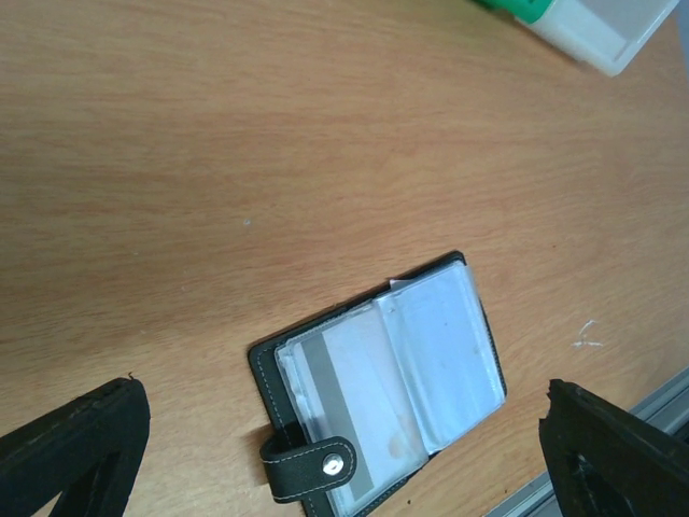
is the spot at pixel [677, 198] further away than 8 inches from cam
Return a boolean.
True
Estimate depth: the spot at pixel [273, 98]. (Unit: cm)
22.2 centimeters
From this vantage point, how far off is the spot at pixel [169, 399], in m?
0.177 meters
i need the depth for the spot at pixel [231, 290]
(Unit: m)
0.197 meters
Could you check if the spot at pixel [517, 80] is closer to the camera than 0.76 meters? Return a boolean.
True
